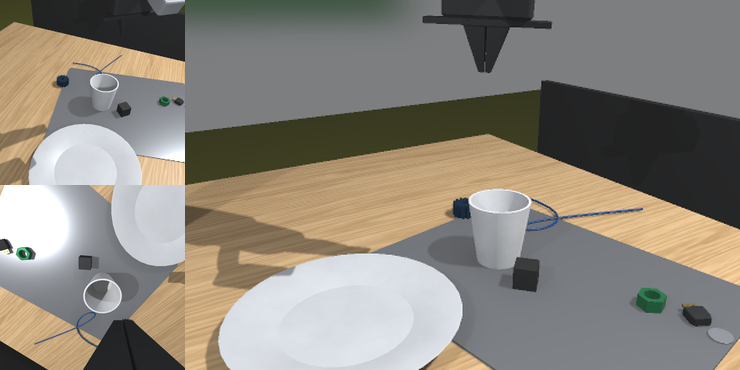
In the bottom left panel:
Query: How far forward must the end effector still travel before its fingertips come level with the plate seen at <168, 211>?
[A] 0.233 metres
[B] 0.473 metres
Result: [A] 0.233 metres
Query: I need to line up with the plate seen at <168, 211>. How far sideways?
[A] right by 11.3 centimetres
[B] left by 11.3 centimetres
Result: [A] right by 11.3 centimetres
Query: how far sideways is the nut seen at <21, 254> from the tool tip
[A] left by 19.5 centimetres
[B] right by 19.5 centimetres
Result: [A] left by 19.5 centimetres
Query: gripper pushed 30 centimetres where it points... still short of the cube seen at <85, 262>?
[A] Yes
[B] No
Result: [B] No
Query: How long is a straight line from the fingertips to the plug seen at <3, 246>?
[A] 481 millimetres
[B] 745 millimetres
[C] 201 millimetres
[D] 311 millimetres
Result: [D] 311 millimetres
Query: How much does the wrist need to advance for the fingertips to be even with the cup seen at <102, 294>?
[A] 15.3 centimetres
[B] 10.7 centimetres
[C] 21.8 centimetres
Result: [C] 21.8 centimetres
